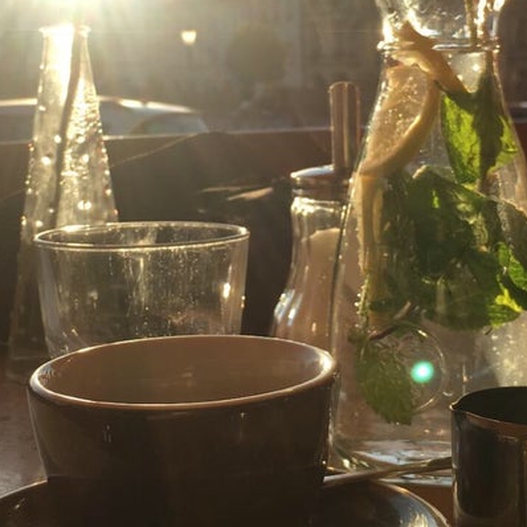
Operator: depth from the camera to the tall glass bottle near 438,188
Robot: 29.0 inches
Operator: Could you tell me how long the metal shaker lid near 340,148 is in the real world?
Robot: 2.3 inches
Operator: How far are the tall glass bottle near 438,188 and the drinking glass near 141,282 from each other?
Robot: 5.2 inches
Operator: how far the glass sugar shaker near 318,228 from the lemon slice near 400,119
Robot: 5.2 inches
